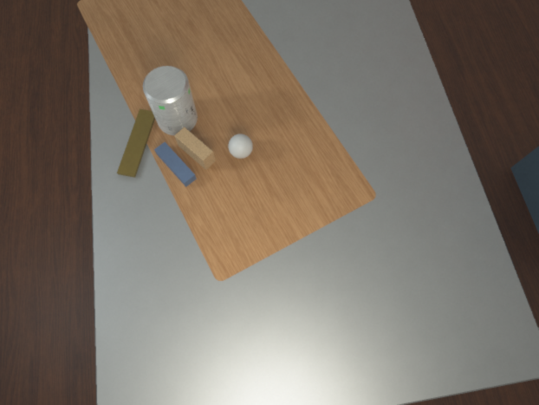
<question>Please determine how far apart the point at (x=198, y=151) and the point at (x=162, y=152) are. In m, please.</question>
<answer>0.07</answer>
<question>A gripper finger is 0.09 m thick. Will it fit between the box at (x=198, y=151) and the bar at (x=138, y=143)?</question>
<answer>no</answer>
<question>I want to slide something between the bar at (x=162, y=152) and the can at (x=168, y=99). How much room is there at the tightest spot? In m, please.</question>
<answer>0.02</answer>
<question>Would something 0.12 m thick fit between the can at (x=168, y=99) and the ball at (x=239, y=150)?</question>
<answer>no</answer>
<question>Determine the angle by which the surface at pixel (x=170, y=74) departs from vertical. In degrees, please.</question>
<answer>90</answer>
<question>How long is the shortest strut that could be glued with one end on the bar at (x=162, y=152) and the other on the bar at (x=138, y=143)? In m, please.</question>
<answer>0.02</answer>
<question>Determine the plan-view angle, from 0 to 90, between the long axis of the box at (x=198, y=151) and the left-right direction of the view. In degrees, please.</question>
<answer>42</answer>
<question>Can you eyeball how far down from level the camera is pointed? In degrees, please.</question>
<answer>69</answer>
